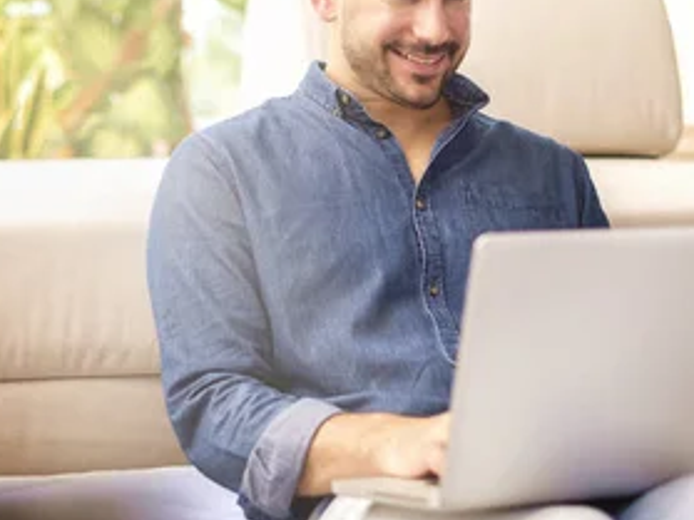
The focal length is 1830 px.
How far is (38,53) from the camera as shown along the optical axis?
15.1ft

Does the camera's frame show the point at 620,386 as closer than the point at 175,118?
Yes

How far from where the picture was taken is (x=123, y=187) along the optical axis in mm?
2543

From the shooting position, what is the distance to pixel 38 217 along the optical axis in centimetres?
231

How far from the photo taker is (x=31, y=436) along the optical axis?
90.1 inches

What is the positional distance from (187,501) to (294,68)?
0.72 meters

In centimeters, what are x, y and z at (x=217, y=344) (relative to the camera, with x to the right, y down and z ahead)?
(-12, 8, 171)

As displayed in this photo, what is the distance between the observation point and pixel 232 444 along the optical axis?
64.5 inches

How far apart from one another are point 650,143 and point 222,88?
2067mm

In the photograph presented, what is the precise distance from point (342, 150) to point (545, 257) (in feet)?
1.95

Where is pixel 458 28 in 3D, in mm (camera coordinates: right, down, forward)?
(109, -226, 1785)

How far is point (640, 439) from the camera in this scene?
57.0 inches

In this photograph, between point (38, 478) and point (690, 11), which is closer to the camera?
point (38, 478)

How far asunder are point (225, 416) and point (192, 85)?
356 centimetres

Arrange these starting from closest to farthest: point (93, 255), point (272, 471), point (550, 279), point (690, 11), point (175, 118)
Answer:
point (550, 279) → point (272, 471) → point (93, 255) → point (175, 118) → point (690, 11)

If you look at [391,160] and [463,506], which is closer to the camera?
[463,506]

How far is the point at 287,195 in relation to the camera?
1824 mm

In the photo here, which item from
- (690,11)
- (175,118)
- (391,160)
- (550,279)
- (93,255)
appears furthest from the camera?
(690,11)

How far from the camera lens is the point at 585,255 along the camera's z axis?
4.32 ft

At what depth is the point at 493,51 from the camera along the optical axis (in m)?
3.13

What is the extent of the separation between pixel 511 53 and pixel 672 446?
1759mm

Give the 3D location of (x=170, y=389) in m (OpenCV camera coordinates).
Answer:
(-0.17, 0.12, 1.72)

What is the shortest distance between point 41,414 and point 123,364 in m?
0.12
